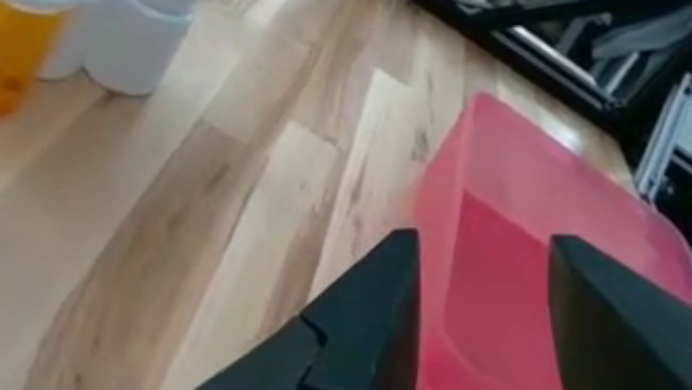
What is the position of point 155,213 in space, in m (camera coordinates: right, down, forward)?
(-0.085, 0.008, 0.323)

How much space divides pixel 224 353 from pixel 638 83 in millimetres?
649

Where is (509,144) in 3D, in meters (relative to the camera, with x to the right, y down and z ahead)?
(0.115, -0.036, 0.470)

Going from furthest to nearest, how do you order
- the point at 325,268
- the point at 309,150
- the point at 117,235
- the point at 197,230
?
1. the point at 309,150
2. the point at 325,268
3. the point at 197,230
4. the point at 117,235

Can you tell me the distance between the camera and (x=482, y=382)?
0.840 ft

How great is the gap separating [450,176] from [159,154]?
0.499 ft

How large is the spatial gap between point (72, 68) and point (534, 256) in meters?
0.317

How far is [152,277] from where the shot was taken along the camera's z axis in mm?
298

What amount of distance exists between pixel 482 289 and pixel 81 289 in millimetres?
231

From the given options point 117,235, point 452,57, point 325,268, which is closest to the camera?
point 117,235

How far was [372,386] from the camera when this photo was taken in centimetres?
6.3

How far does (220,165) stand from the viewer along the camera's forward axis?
1.217 feet

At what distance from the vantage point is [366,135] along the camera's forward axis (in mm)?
474

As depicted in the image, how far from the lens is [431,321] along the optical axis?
0.873 ft

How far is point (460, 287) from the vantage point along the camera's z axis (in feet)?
1.334

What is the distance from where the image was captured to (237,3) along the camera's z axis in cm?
50.9

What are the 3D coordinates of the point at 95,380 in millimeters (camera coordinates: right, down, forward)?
(-86, 64, 254)

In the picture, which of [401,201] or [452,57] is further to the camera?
[452,57]

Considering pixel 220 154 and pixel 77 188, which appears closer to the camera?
pixel 77 188

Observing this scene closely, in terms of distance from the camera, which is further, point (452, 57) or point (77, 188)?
point (452, 57)

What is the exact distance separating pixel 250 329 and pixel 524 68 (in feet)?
1.852

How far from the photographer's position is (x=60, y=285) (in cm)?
27.2

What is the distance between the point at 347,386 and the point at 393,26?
0.614 meters
